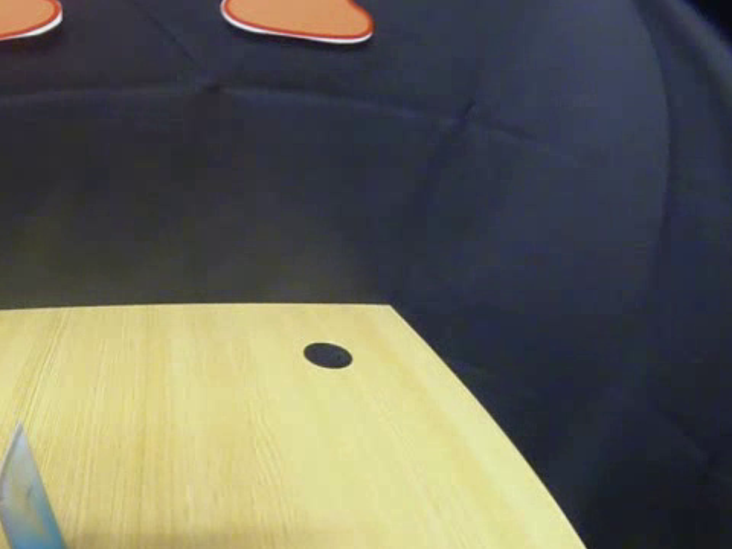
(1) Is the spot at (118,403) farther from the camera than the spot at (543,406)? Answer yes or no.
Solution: No
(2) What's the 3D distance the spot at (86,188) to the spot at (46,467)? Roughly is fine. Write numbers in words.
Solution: Fourteen inches
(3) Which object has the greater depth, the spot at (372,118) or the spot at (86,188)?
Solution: The spot at (372,118)
